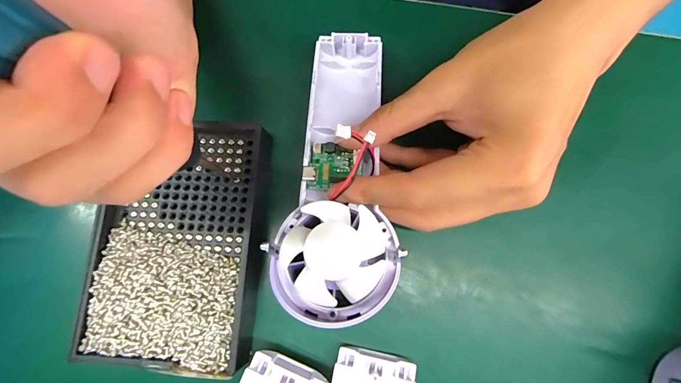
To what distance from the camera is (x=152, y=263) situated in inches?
7.12

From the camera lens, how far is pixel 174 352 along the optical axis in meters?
0.169

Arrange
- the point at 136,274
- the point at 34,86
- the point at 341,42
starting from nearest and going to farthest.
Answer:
the point at 34,86
the point at 136,274
the point at 341,42

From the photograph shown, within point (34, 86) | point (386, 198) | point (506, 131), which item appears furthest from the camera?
point (386, 198)

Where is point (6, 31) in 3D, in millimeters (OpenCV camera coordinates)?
(-74, -35, 71)

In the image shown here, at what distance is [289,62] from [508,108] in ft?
0.510

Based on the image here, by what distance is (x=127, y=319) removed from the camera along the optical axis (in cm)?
17.1

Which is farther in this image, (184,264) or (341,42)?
(341,42)

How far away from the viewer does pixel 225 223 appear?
18.9cm

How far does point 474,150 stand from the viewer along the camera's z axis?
0.136 metres

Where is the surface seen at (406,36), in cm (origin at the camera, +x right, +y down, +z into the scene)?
(4.7, -11.0, 22.7)

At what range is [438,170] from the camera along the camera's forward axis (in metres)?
0.140

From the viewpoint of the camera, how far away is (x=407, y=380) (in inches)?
6.58

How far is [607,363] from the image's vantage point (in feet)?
0.580

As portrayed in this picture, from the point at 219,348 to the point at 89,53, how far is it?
5.78 inches

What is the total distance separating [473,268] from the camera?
18.9cm

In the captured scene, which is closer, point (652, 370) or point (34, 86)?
point (34, 86)

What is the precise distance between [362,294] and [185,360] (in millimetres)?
103

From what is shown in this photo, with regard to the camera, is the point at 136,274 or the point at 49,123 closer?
the point at 49,123

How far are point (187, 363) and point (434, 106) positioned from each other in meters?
0.181

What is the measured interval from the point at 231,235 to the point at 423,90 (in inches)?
5.20

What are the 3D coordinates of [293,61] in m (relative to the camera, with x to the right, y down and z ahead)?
(-0.034, -0.093, 0.231)
